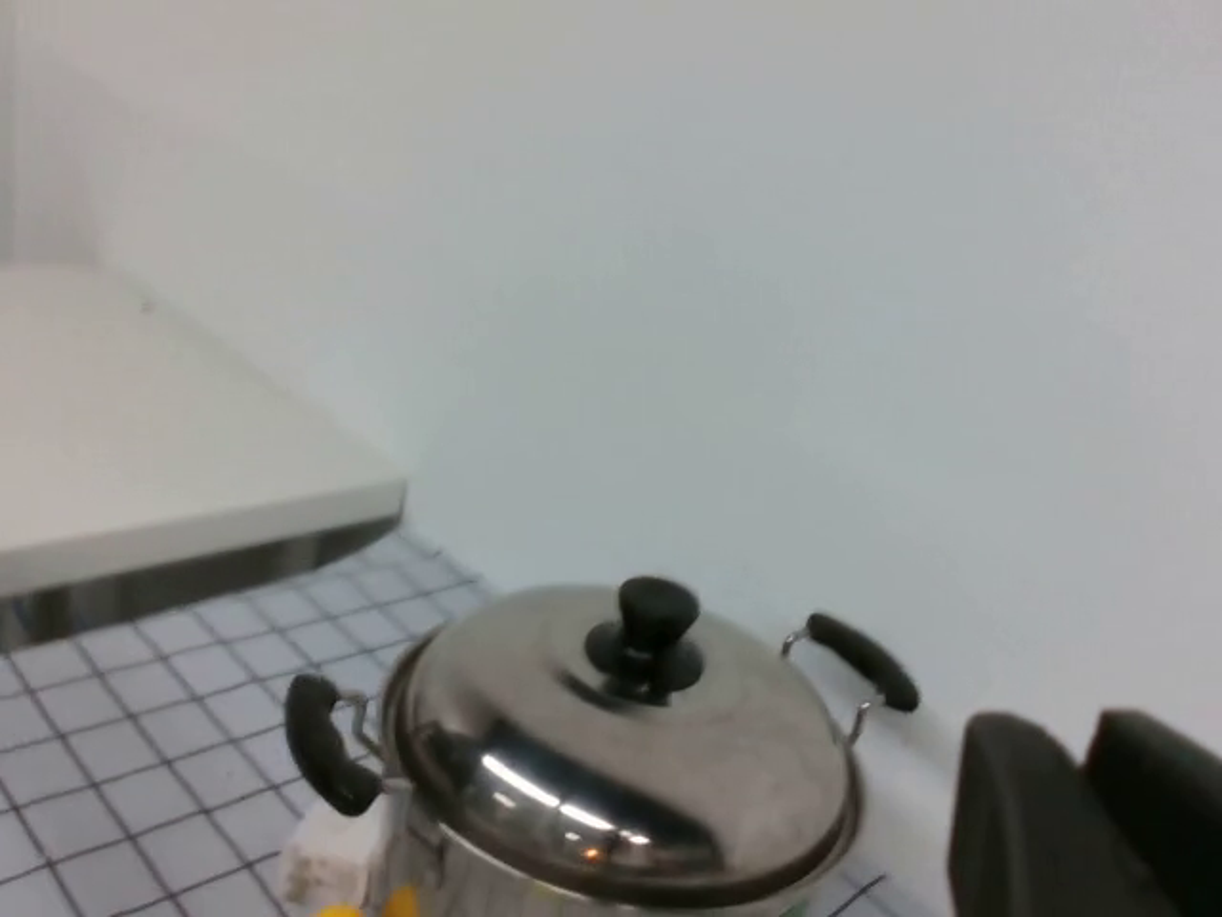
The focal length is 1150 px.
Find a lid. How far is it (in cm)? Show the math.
Pixel: (604, 736)
Edges: (449, 628), (806, 874)
Size in the image = √((806 − 449)² + (874 − 628)²) = 434 px
Real size ≈ 19.0 cm
Distance from the camera = focal length × real size ÷ size in the image = 1150 × 19.0 ÷ 434 = 50.3 cm
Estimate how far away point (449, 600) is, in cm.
86.7
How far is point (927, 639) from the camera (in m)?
0.646
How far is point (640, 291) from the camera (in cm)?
75.8
